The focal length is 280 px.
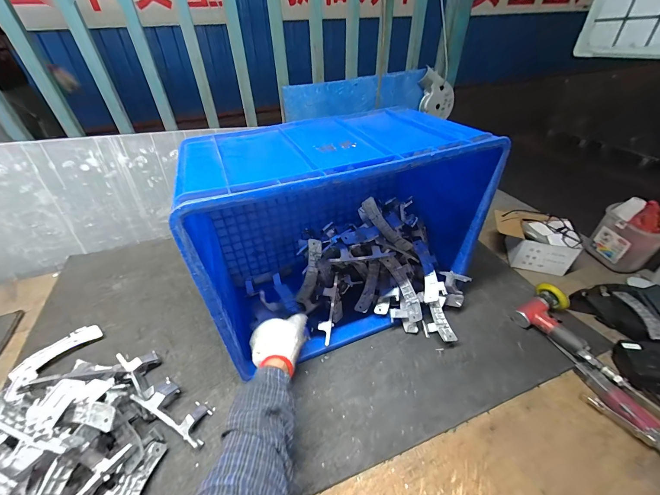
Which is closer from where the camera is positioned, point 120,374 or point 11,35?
point 120,374

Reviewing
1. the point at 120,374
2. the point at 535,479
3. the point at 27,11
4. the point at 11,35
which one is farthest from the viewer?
the point at 27,11

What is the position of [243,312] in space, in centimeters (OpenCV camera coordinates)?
(-20.8, 15.7, 68.4)

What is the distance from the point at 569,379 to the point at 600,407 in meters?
0.057

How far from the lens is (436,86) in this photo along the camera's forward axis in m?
1.025

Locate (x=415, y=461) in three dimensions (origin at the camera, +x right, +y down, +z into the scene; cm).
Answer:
(13.9, 34.9, 46.4)

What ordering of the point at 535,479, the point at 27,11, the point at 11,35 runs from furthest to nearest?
the point at 27,11
the point at 11,35
the point at 535,479

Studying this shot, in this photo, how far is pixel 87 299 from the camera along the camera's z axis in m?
0.751

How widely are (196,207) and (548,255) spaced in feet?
2.717

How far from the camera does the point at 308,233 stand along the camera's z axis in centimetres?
75.5

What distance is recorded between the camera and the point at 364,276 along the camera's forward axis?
68.9cm

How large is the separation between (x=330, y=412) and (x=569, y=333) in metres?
0.512

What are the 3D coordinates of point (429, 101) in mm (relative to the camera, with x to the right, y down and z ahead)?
(371, -543, 1052)

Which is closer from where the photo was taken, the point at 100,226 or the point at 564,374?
the point at 564,374

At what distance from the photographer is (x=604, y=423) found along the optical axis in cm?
48.4

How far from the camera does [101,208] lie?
0.833 m

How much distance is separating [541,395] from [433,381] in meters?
0.192

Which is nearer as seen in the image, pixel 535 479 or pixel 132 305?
pixel 535 479

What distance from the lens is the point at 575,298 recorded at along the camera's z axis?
0.669 m

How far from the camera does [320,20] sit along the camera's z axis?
821 millimetres

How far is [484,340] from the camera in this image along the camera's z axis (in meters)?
0.633

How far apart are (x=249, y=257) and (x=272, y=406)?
1.417ft

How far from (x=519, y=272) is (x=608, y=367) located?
0.960 ft
